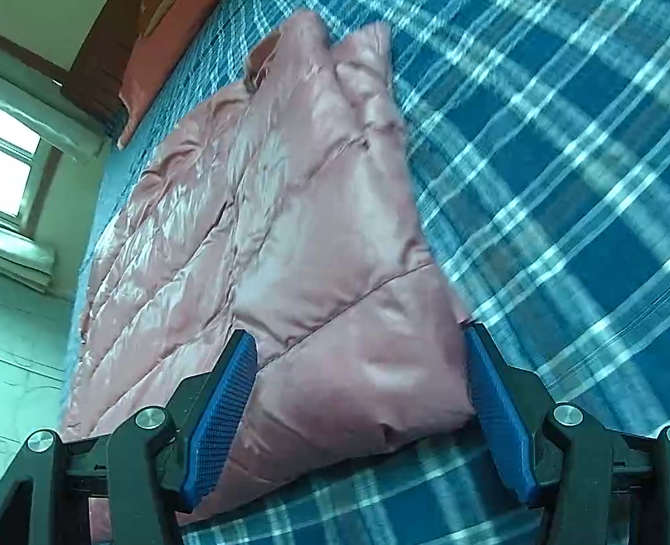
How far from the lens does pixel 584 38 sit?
12.3 cm

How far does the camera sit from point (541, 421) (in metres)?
0.07

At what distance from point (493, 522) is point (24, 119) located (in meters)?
2.02

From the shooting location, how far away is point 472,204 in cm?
14.8

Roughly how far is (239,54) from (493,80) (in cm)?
41.6

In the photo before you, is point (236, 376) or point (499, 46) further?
point (499, 46)

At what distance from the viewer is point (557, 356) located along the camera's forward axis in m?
0.11

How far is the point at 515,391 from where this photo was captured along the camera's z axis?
83 mm

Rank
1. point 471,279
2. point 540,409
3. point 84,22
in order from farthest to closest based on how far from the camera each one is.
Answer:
point 84,22
point 471,279
point 540,409

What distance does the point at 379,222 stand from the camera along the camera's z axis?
134 mm

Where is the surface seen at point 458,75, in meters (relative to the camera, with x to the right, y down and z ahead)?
(0.058, -0.093, 0.171)

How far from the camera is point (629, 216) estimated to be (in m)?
0.10

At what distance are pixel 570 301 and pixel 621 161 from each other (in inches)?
1.95

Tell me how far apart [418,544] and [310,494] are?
5.5cm

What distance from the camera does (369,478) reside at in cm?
13.7

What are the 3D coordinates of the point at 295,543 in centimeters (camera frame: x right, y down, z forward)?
(-1.9, 11.8, 14.9)

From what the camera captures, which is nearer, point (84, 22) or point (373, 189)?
point (373, 189)

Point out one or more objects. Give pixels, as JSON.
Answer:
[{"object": "jacket", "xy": [302, 221]}]
